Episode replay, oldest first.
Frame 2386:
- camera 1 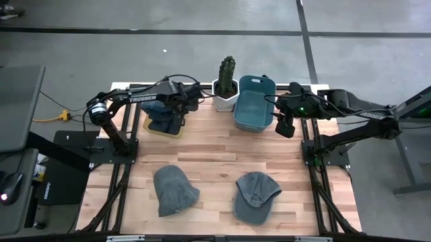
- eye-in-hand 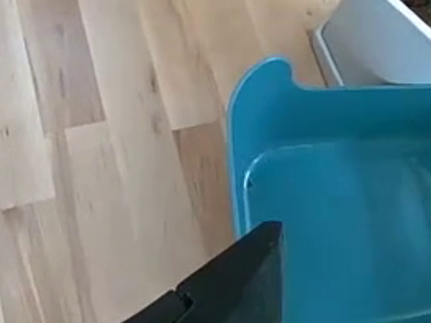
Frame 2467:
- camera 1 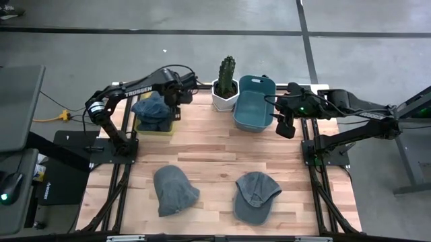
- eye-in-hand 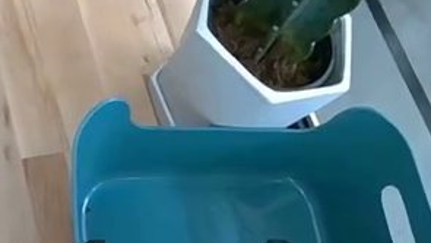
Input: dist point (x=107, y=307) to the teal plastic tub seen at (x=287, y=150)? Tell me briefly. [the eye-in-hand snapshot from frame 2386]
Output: Just about 17.1cm.
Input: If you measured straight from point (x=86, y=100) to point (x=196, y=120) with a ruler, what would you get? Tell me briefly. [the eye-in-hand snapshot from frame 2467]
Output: approx 11.1cm
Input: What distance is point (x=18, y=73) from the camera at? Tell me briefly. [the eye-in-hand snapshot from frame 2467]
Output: Estimated at 42.7cm.
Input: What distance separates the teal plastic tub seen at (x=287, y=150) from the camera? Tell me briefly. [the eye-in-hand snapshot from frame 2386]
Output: About 42.1cm.
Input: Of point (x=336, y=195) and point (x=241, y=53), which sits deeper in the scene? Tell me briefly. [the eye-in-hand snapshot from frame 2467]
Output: Probably point (x=336, y=195).
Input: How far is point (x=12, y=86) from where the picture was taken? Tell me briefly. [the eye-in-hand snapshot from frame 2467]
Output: Maybe 41.9cm.
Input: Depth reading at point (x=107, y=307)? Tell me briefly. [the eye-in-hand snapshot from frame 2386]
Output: Close to 37.9cm.
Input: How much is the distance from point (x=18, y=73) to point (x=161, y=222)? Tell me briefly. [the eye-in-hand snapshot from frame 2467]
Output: About 19.2cm.
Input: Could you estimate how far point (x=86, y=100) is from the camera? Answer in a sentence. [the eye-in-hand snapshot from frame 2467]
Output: I'd estimate 44.3cm.
